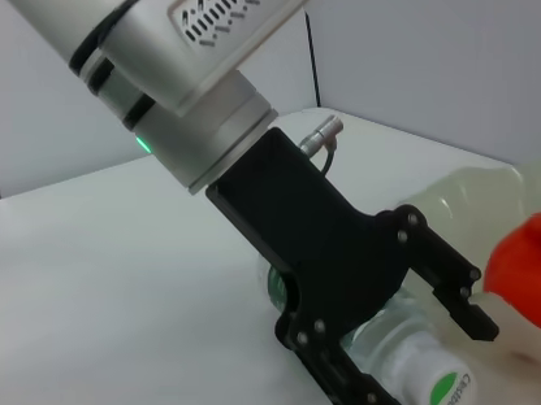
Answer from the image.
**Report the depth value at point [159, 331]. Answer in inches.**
I'd say 21 inches.

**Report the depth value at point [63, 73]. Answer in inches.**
I'd say 34 inches.

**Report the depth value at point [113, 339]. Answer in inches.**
I'd say 21 inches.

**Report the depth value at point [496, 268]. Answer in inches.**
I'd say 18 inches.

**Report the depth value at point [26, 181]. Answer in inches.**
I'd say 34 inches.

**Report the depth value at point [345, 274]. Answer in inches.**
I'd say 15 inches.

